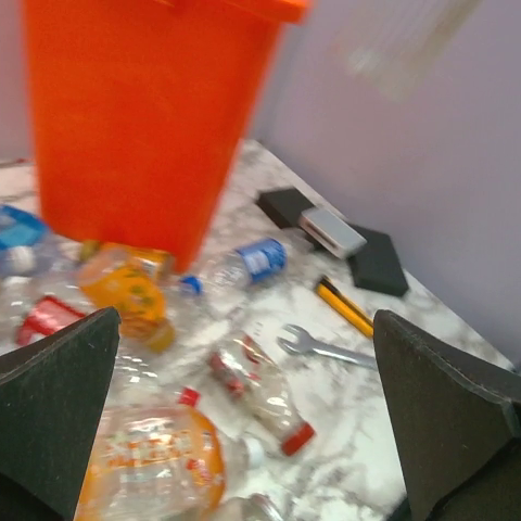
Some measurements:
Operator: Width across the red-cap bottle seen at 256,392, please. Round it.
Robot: 6 centimetres
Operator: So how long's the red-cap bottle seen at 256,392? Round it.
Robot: 16 centimetres
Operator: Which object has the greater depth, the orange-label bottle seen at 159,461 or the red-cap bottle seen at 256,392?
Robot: The red-cap bottle
